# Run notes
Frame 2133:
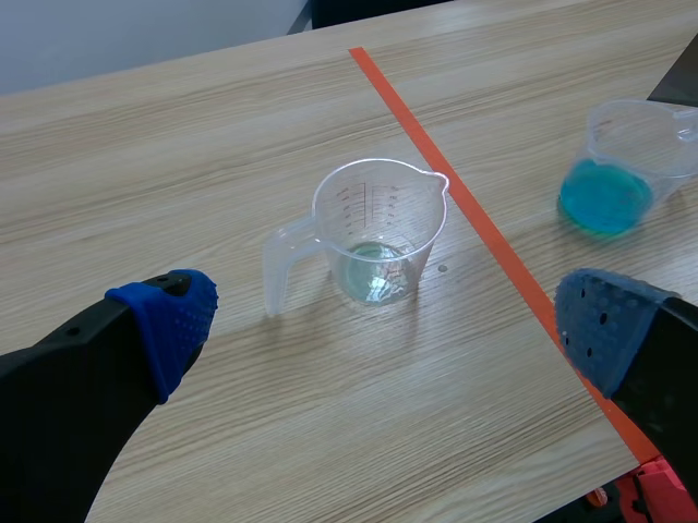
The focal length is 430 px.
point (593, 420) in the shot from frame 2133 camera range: 0.30 meters.
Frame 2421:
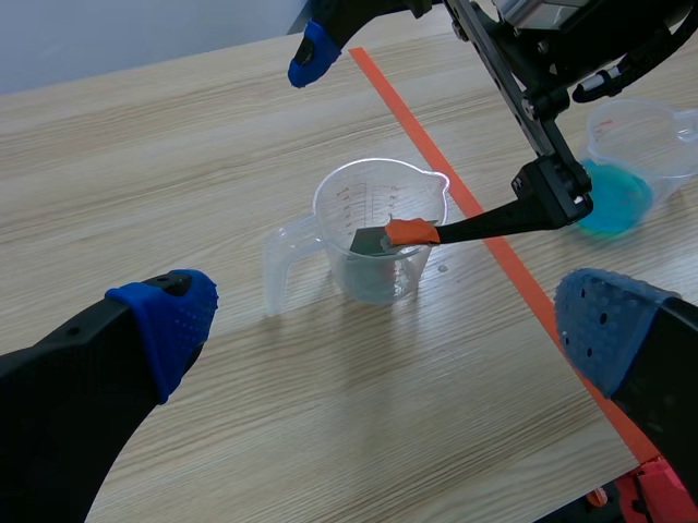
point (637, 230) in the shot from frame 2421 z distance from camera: 0.40 meters.
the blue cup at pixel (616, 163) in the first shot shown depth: 0.33 meters.
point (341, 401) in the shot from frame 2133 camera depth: 0.31 meters.
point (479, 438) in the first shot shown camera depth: 0.30 meters.
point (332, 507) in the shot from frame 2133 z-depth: 0.27 meters.
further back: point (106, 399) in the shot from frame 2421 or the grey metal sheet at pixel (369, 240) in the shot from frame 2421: The grey metal sheet at pixel (369, 240) in the shot from frame 2421.
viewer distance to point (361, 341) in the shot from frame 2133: 0.34 meters.
